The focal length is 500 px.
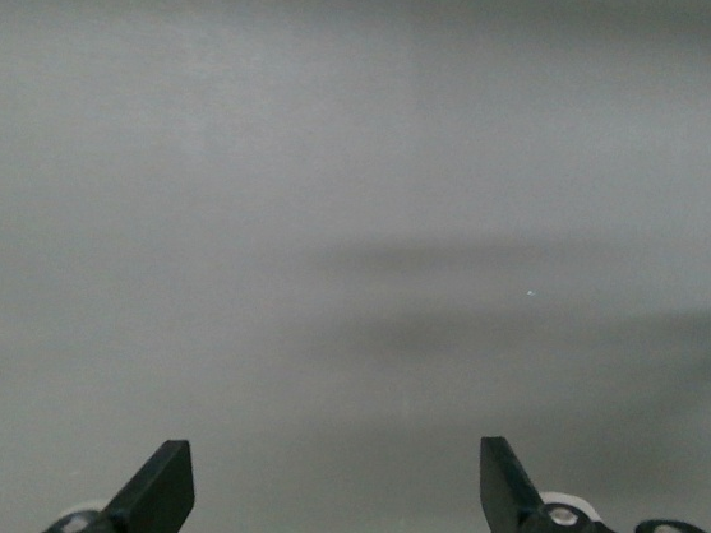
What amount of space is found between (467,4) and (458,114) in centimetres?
10.0

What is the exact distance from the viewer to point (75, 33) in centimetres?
46.0

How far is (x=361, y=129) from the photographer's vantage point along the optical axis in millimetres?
494

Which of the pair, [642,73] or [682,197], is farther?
[682,197]

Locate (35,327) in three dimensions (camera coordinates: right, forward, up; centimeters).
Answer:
(-33.3, 51.7, -6.3)

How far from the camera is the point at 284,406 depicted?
0.556 m

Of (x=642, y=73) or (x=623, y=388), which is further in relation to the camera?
(x=623, y=388)

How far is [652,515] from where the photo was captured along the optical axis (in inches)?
24.64

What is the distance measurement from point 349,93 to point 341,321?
0.234 metres

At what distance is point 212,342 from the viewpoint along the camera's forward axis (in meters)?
0.534

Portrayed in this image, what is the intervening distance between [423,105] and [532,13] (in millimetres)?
137

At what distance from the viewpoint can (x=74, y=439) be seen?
548 millimetres

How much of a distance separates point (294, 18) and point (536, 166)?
0.921ft

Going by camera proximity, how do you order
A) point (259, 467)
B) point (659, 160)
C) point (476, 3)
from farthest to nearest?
point (259, 467), point (659, 160), point (476, 3)

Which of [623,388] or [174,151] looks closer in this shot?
[174,151]

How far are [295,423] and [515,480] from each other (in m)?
0.473

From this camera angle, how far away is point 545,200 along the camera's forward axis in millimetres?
523

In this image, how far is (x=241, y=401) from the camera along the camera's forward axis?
0.551 m

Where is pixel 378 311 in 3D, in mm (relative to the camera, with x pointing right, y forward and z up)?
(25, 538, -50)

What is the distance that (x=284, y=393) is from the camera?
0.552 m

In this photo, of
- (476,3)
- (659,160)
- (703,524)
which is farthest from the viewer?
(703,524)

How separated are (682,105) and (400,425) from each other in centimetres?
46.2

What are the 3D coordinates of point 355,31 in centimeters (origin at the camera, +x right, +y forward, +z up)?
(0.0, 47.4, 22.3)
